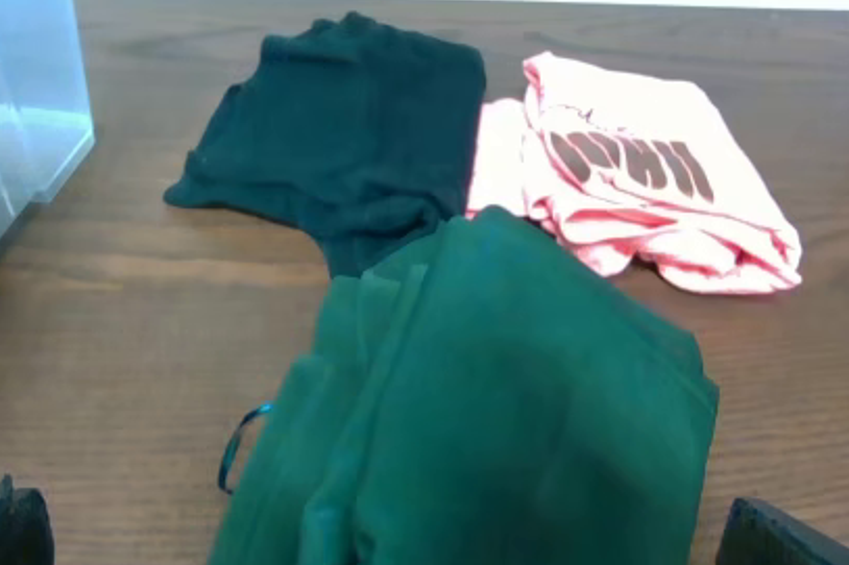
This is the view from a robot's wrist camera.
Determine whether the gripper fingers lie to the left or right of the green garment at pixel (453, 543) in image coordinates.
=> Left.
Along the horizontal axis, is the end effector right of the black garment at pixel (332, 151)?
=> Yes.
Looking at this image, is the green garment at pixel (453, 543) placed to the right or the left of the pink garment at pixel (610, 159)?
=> Left.
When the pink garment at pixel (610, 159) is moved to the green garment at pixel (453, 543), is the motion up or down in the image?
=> Down.
